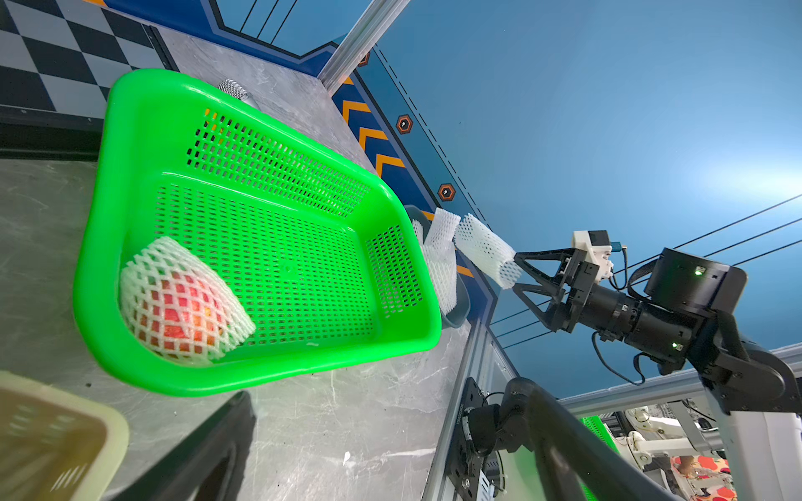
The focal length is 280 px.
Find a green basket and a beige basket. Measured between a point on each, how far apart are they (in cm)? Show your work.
Green basket: at (210, 176), depth ~ 33.0 cm
Beige basket: at (62, 435), depth ~ 15.1 cm
Gap in the image plane ~ 17.6 cm
Depth gap = 33.0 - 15.1 = 17.9 cm
Straight-line distance = sqrt(gap in the image plane**2 + depth gap**2) = sqrt(17.6**2 + 17.9**2) = 25.1 cm
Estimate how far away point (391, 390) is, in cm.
40.5
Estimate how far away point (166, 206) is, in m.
0.29
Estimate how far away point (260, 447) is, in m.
0.26
